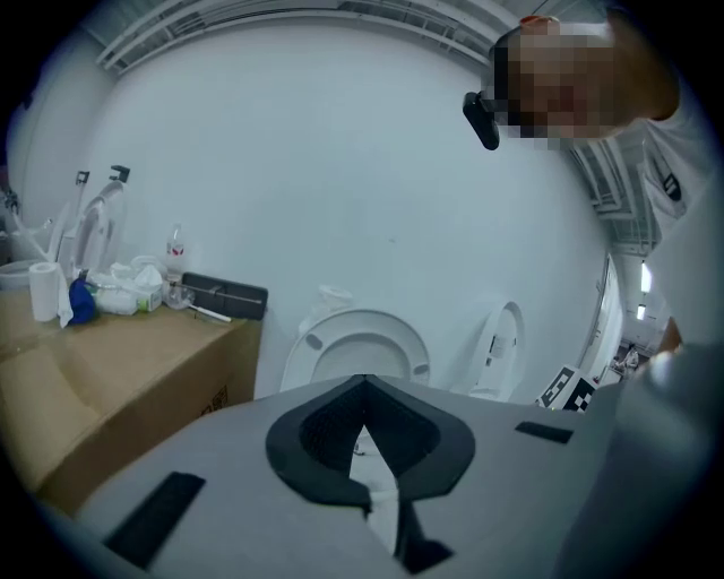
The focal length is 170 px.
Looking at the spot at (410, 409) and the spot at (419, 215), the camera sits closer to the spot at (410, 409).
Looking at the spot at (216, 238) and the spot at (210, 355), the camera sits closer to the spot at (210, 355).
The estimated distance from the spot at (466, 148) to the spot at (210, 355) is 125.1 cm.
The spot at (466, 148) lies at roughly 61.8 cm from the camera.
